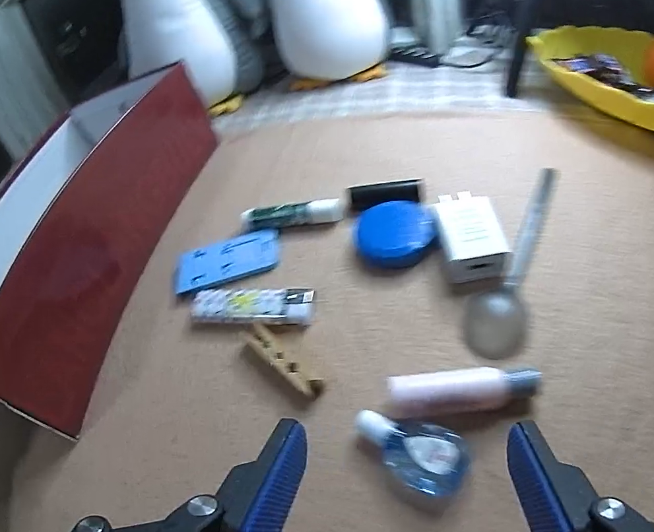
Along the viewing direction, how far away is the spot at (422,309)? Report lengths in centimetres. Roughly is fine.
approx. 23 centimetres
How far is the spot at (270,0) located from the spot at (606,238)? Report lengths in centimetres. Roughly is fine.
approx. 41 centimetres
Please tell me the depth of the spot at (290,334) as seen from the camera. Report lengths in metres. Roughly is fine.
approx. 0.24 metres
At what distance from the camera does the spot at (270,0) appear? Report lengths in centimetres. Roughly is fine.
approx. 38 centimetres
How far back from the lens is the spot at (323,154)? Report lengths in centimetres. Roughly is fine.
approx. 34 centimetres
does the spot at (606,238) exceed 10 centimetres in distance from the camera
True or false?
true
